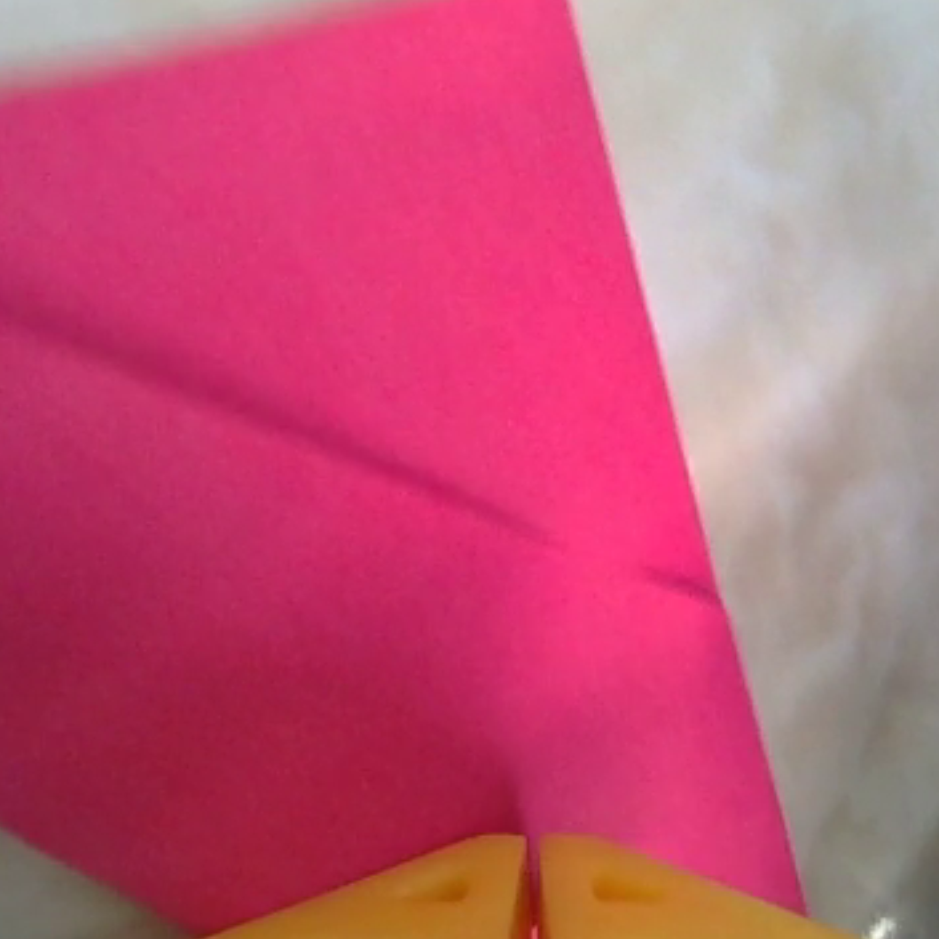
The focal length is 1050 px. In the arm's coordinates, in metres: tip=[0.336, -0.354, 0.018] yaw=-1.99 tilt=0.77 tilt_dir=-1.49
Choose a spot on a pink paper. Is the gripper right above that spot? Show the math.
Pink paper: pixel (222, 466)
Spot straight below the gripper: (514, 873)
Gap right in the image: about -0.026 m
Gap up in the image: about 0.039 m
Image right, in the arm's axes = (cos(yaw), sin(yaw)) = (cos(-1.99), sin(-1.99)) = (-0.407, -0.913)
Image up, in the arm's axes = (-sin(yaw), cos(yaw)) = (0.913, -0.407)
Move = gap right * image right + gap up * image up = -0.026 * (-0.407, -0.913) + 0.039 * (0.913, -0.407) = (0.046, 0.008) m
New position = tip + move = (0.336, -0.354) + (0.046, 0.008) = (0.382, -0.346) m
Distance to move = sqrt(0.046^2 + 0.008^2) = 0.047 m
Lined up (within 0.02 m)? 0.047 >= 0.02, so no
